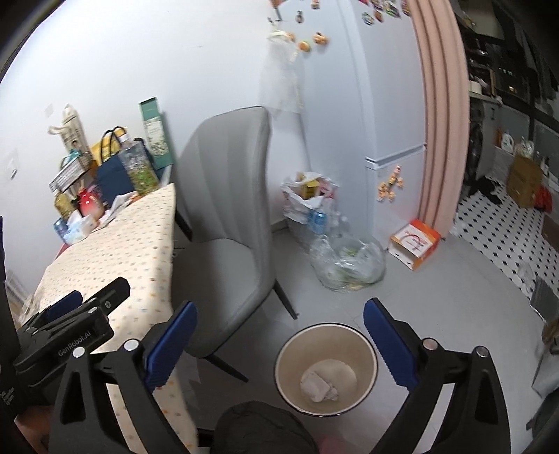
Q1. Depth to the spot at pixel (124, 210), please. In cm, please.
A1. About 55.9 cm from the camera.

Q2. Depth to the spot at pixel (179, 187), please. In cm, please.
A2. About 77.5 cm from the camera.

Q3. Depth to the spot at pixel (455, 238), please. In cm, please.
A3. About 105.7 cm from the camera.

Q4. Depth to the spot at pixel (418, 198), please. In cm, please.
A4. About 103.9 cm from the camera.

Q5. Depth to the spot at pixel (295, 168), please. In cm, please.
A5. About 126.7 cm from the camera.

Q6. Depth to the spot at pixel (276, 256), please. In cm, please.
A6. About 132.7 cm from the camera.

